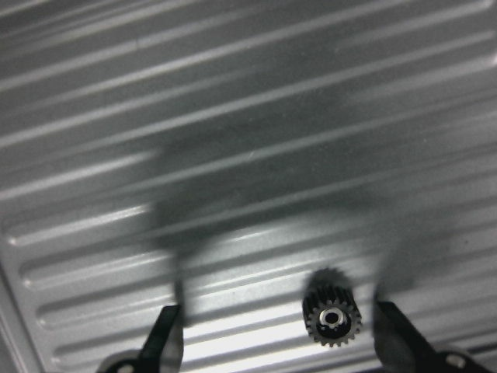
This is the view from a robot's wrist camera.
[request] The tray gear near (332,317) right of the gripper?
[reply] Yes
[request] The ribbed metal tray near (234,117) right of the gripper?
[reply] No
